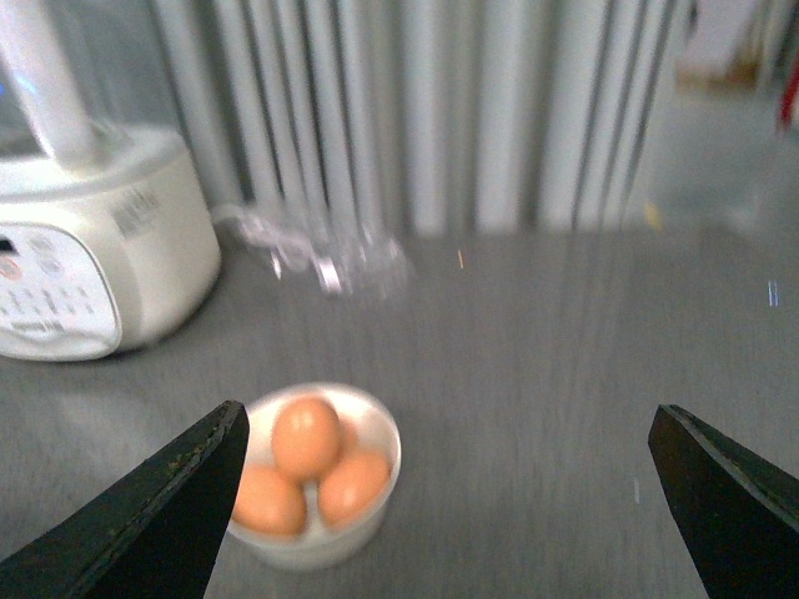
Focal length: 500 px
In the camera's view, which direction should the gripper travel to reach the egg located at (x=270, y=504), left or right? Left.
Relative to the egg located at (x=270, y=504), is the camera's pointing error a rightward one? Yes.
